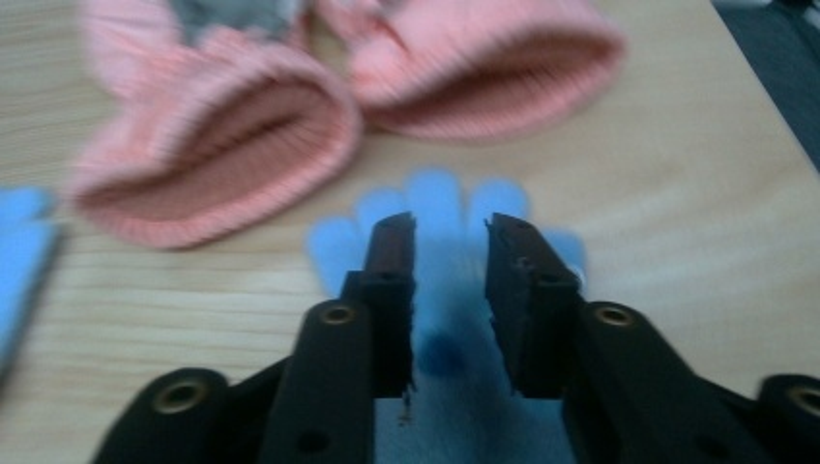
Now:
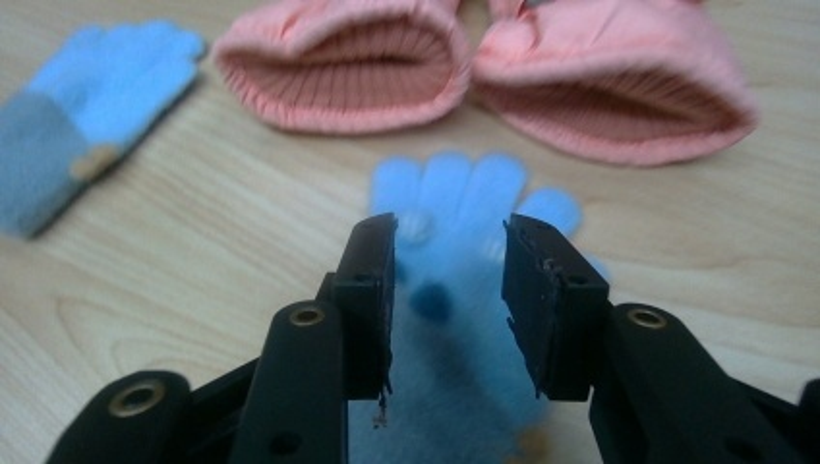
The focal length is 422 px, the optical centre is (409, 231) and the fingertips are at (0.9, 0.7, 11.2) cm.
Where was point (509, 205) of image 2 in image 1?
[457, 215]
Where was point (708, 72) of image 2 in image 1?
[568, 14]
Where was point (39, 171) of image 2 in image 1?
out of view
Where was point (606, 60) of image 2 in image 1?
[481, 43]
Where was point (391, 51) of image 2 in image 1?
[266, 119]
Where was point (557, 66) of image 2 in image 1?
[441, 66]
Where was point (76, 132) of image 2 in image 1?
out of view
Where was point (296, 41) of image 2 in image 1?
[165, 151]
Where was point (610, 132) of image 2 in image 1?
[508, 104]
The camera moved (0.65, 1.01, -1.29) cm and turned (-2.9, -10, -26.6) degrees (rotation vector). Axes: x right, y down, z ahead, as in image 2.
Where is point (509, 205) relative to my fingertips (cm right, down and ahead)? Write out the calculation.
Same point in image 1: (457, 215)
Lens distortion: small
Corrected for the turn = (457, 215) rotated by (2.9, 10, 26.6) degrees = (539, 235)
Disparity in x = 539 - 509 = 30 px
Pixels from centre = 539 - 409 = 130 px
Depth = (focal length * move right - pixels from centre * move ahead) / disparity = (422 * 0.65 - 130 * (-1.29)) / 30 = (274.3 - (-167.7)) / 30 = 442 / 30 = 14.7 cm
Right of the camera = (x - centre x) * depth / focal length = (509 - 409) * 14.7 / 422 = 3.5 cm
Down from the camera = (y - centre y) * depth / focal length = (205 - 231) * 14.7 / 422 = -0.9 cm
From the fingertips = (right, down, depth) - fingertips = (3.5, -0.9, 14.7) - (0.9, 0.7, 11.2) = (2.6, -1.6, 3.5) cm
If I closed now, would that point be between the fingertips? no
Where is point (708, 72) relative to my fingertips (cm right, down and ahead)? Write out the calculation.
Same point in image 1: (568, 14)
Lens distortion: small
Corrected for the turn = (568, 14) rotated by (2.9, 10, 26.6) degrees = (763, 88)
Disparity in x = 763 - 708 = 55 px
Pixels from centre = 763 - 409 = 354 px
Depth = (focal length * move right - pixels from centre * move ahead) / disparity = (422 * 0.65 - 354 * (-1.29)) / 55 = (274.3 - (-456.66)) / 55 = 730.96 / 55 = 13.3 cm
Right of the camera: about 9.6 cm
Down from the camera: about -5.1 cm
From the fingertips = (right, down, depth) - fingertips = (9.6, -5.1, 13.3) - (0.9, 0.7, 11.2) = (8.7, -5.8, 2.1) cm
If I closed now, would that point be between the fingertips? no
